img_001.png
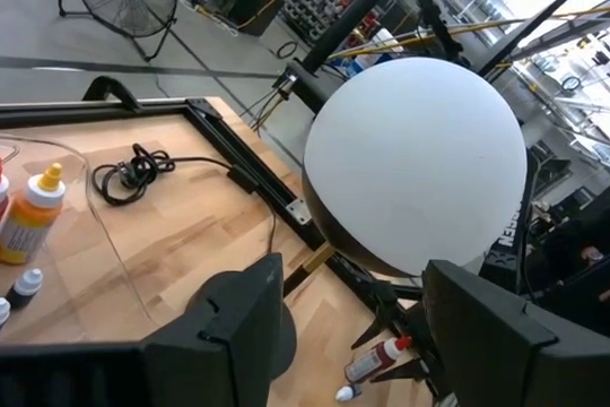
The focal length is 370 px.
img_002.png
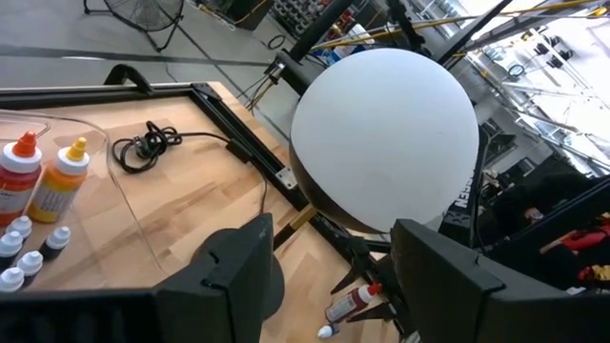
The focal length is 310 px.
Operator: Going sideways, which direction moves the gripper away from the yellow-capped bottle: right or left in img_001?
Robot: Right
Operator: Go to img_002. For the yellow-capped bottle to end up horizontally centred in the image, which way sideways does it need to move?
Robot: Right
